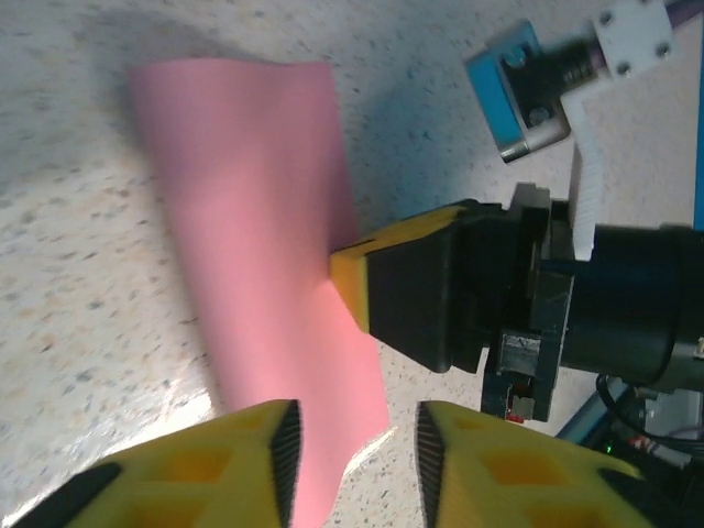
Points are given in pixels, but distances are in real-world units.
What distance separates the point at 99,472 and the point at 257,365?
13.2 cm

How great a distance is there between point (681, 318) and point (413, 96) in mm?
152

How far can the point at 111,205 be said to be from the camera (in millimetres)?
149

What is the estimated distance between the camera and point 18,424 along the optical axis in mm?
143

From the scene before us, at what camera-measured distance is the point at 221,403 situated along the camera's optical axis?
186 mm

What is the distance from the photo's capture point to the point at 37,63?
13.1 cm

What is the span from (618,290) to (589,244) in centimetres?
2.0

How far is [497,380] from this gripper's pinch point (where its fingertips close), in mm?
69

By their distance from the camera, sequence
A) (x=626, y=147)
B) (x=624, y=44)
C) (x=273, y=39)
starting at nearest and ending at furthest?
1. (x=624, y=44)
2. (x=273, y=39)
3. (x=626, y=147)

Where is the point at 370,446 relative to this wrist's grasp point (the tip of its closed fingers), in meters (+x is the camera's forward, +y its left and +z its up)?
(0.151, -0.009, -0.070)

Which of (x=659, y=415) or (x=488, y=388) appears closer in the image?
(x=488, y=388)

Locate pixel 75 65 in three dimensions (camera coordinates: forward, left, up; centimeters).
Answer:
(13.6, 8.9, 6.4)

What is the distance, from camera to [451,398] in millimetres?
280

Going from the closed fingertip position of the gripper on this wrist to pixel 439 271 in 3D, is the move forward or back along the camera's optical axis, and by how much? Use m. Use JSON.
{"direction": "forward", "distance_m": 0.064}

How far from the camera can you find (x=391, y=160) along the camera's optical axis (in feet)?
0.713

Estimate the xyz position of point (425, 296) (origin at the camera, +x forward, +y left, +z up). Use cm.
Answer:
(16.3, -2.8, -1.3)

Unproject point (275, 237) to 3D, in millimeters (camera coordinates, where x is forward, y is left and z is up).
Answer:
(187, 33, 12)

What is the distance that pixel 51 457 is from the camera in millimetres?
151

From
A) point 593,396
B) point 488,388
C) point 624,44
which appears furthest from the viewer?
point 593,396

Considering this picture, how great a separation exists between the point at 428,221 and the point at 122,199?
0.118 m

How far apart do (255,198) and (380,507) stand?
200 mm

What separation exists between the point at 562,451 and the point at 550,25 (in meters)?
0.295

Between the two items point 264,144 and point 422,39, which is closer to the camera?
point 264,144

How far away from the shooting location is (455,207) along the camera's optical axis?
0.192 meters

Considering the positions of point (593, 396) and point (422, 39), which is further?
point (593, 396)

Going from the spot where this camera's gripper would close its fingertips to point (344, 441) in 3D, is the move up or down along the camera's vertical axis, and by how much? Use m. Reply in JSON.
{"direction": "down", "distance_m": 0.062}

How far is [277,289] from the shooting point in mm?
192
